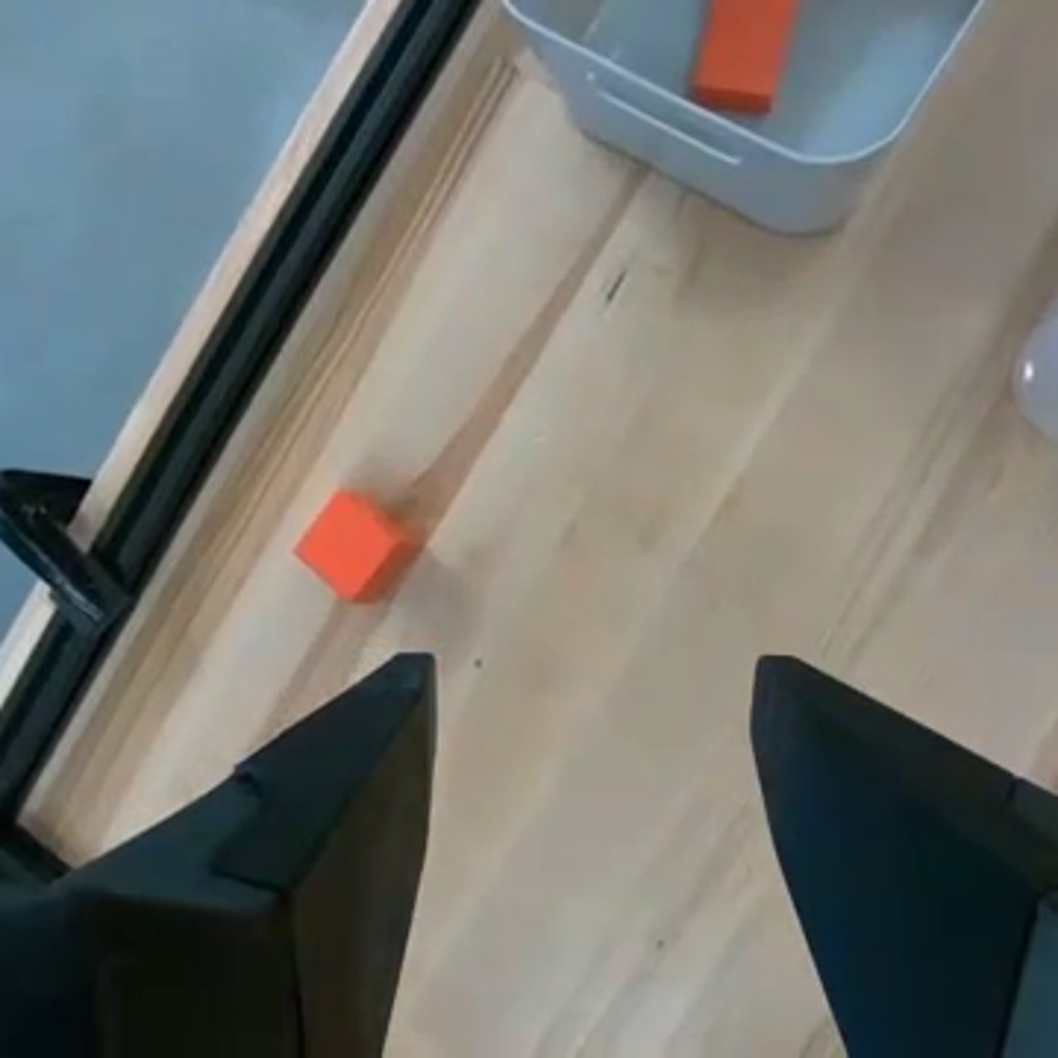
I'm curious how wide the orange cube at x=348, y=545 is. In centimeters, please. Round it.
4cm.
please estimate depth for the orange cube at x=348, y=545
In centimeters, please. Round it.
35cm.
